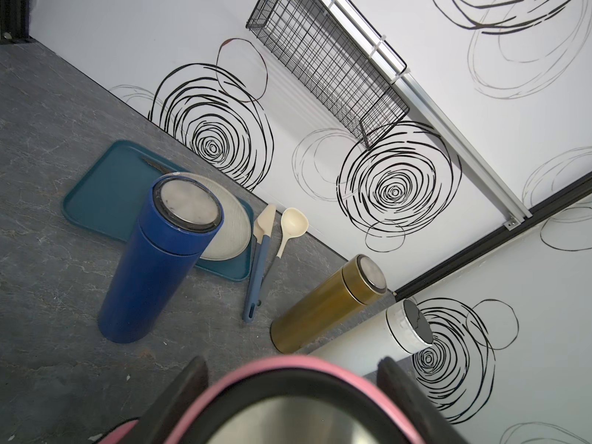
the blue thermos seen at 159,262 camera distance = 0.213 m
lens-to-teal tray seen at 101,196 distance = 0.395 m
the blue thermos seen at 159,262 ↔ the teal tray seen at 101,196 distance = 0.276 m
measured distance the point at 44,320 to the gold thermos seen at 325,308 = 0.343 m
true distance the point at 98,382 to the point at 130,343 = 0.046 m
